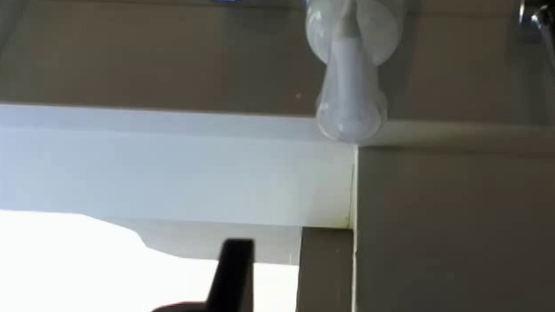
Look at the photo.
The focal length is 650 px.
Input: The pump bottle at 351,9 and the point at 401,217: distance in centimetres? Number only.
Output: 12.2
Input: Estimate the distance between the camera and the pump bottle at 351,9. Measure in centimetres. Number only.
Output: 26.8
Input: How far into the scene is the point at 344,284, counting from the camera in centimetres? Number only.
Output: 40.4
